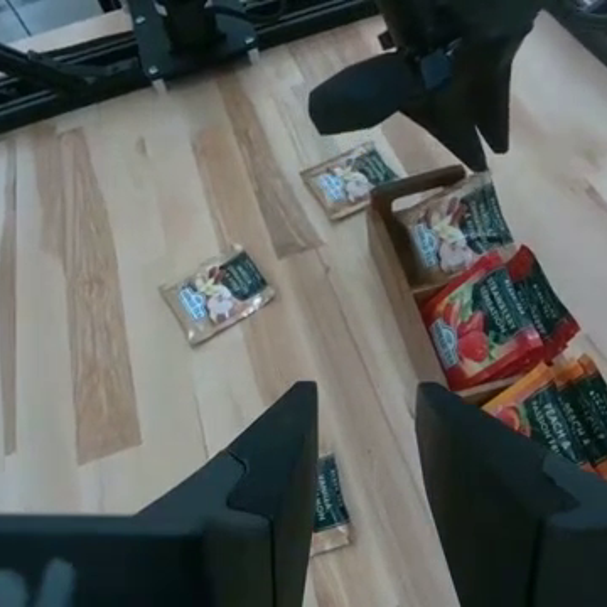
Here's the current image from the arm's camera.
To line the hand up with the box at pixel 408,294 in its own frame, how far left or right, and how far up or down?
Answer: Move the gripper 49 mm right and 62 mm down.
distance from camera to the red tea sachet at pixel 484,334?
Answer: Depth: 327 mm.
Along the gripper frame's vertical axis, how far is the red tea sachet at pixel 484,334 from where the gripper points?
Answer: Shift 74 mm down.
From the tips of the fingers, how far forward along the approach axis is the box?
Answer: 243 mm in the pointing direction.
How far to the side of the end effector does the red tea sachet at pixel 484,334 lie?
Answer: Maybe 90 mm right.
